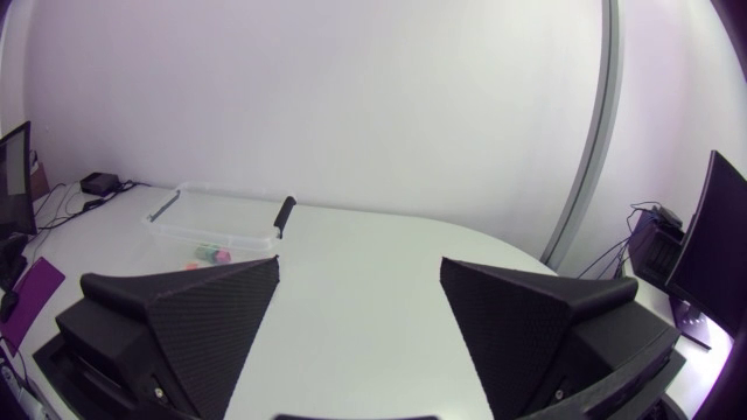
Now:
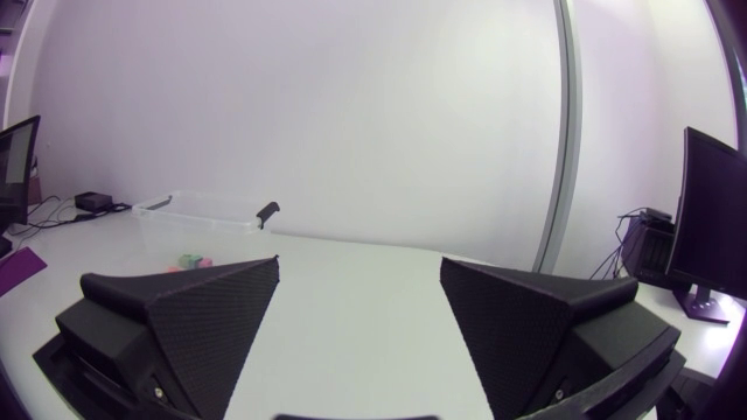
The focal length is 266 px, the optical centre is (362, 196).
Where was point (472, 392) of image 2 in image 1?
[473, 394]
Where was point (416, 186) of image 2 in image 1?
[436, 159]
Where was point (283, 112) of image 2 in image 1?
[292, 79]
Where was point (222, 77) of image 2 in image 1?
[222, 43]
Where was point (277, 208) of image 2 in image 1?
[293, 202]
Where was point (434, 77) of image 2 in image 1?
[463, 45]
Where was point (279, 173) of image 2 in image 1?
[291, 143]
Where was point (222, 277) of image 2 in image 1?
on the gripper
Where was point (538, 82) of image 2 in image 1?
[572, 59]
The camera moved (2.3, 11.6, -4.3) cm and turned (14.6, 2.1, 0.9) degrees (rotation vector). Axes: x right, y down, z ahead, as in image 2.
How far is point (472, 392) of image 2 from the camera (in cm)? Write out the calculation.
Same point in image 1: (473, 394)
Lens distortion: too large to triangulate
Depth ~ 27.9 cm
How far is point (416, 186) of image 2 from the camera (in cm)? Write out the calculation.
Same point in image 1: (436, 159)
Lens distortion: small
Corrected for the turn = (436, 159) rotated by (-14.6, -2.1, -0.9) degrees = (425, 226)
Shift in y = 226 - 186 = 40 px
Pixels from centre = 226 - 196 = 30 px
Depth = (focal length * move down - pixels from centre * move ahead) / shift = (266 * 11.6 - 30 * (-4.3)) / 40 = (3085.6 - (-129)) / 40 = 3214.6 / 40 = 80.4 cm
